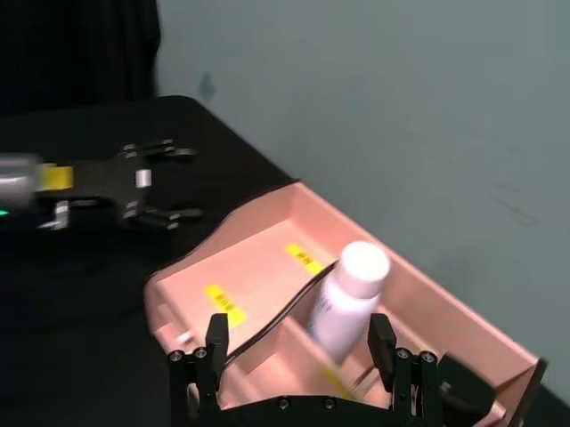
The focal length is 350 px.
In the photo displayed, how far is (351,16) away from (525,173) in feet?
0.941

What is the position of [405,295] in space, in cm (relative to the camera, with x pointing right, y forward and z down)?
(11.7, 33.3, 7.8)

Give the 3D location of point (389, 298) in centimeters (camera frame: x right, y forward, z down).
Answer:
(10.7, 35.0, 8.5)

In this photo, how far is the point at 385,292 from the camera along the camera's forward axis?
1.153 feet

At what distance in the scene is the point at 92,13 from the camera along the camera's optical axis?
0.808m

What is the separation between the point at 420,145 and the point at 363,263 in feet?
0.860

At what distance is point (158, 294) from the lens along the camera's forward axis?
340mm

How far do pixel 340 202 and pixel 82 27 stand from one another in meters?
0.757

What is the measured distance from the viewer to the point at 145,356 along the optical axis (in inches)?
14.03

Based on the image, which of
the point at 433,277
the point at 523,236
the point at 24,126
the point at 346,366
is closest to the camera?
the point at 346,366

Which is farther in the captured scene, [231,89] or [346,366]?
[231,89]

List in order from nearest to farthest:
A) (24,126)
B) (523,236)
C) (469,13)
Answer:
1. (469,13)
2. (523,236)
3. (24,126)

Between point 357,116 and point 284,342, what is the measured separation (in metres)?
0.336

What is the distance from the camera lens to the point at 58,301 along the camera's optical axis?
1.275 feet

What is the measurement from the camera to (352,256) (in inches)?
9.58

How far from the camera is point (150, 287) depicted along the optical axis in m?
0.327

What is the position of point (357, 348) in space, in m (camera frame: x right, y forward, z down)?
(0.070, 0.324, 0.125)

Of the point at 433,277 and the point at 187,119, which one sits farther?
the point at 187,119

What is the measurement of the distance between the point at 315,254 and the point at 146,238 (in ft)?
0.789

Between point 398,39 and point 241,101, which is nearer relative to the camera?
point 398,39

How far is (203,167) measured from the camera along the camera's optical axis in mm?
633

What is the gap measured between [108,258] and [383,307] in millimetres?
339

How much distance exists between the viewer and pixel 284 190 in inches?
15.21
